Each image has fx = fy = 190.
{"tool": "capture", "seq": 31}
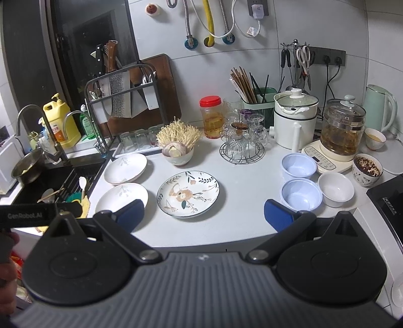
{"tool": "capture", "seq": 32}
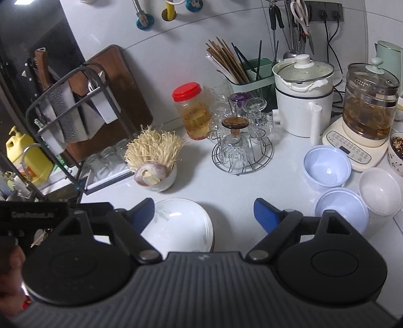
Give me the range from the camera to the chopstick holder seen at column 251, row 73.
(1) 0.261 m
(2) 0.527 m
2
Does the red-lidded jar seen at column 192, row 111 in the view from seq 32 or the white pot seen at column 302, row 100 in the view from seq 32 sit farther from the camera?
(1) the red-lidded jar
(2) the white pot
1
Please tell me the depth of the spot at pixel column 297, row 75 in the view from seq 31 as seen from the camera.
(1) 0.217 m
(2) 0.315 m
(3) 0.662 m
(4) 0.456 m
3
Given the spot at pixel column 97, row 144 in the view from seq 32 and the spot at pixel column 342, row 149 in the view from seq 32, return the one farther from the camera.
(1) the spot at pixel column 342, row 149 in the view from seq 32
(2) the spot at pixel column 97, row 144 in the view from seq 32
2
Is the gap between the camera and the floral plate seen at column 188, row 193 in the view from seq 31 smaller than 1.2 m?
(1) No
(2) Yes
2
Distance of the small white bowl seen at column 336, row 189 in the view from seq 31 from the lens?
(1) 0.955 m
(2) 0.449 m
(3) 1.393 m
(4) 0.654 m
2
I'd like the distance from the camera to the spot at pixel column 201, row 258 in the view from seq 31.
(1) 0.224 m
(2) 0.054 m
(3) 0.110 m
2
